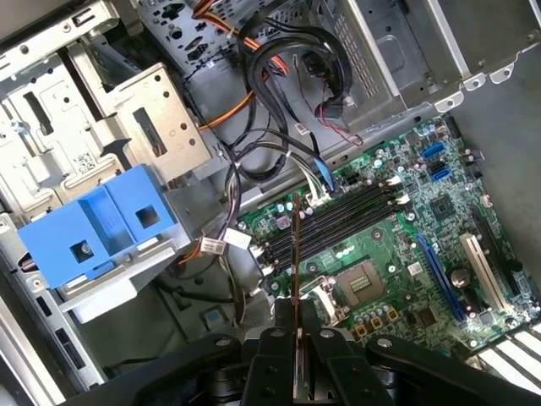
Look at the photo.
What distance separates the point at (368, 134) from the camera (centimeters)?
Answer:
34.2 cm
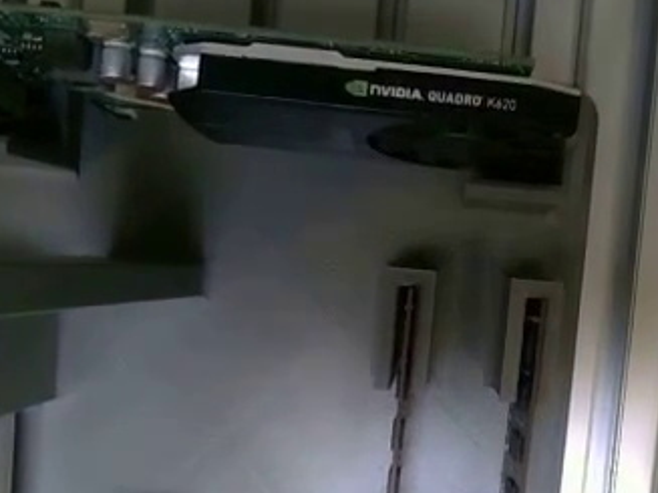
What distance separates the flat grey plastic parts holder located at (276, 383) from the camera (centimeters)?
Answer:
24.7 cm
